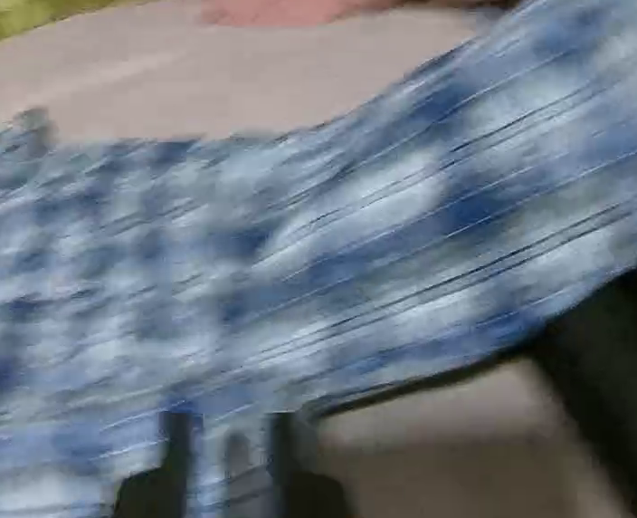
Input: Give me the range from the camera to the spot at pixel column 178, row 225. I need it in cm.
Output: 27.1
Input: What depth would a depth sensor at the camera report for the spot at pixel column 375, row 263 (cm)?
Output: 18.5
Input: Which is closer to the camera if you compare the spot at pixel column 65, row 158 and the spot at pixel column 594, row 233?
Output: spot at pixel column 594, row 233
